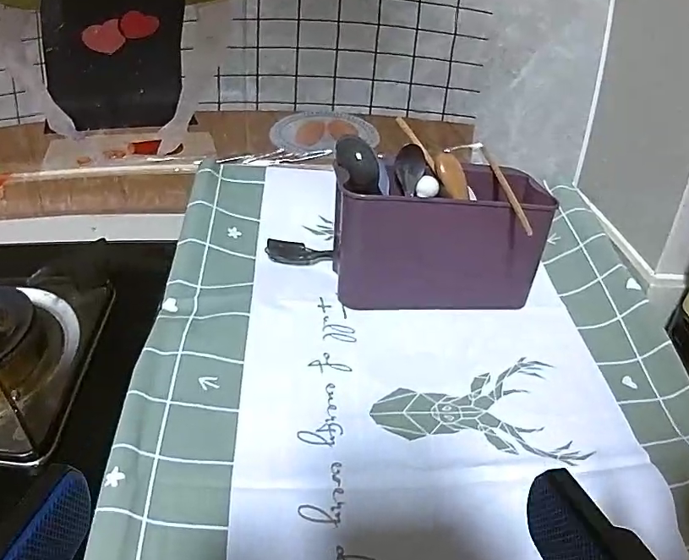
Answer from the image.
The surface at column 62, row 396 sits 12 inches from the camera.
The Euclidean distance from the surface at column 48, row 514 to the surface at column 62, row 396 measures 11 inches.
The camera's distance to the surface at column 289, row 5 comes out to 18 inches.
